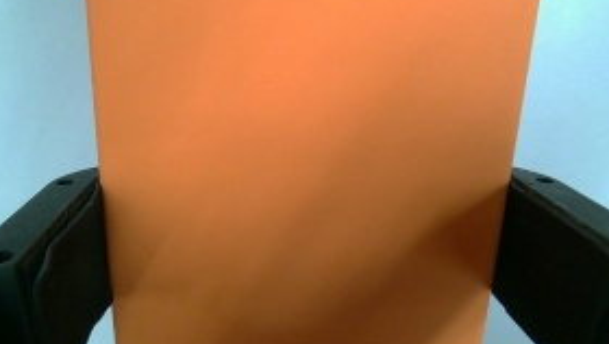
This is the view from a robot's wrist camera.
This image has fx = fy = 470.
Determine whether the spot at x=518, y=144 is located at a distance greater than 8 centimetres from the camera.
A) Yes B) No
Answer:
A) Yes
Report the depth value at the case near x=309, y=151.
A) 13.4 centimetres B) 8.0 centimetres
Answer:
B) 8.0 centimetres
i need the depth for the spot at x=379, y=203
A) 4.3 centimetres B) 8.3 centimetres C) 16.0 centimetres D) 30.9 centimetres
Answer:
B) 8.3 centimetres
What's the camera depth reading for the spot at x=153, y=297?
A) 16.9 centimetres B) 8.3 centimetres C) 11.8 centimetres
Answer:
B) 8.3 centimetres
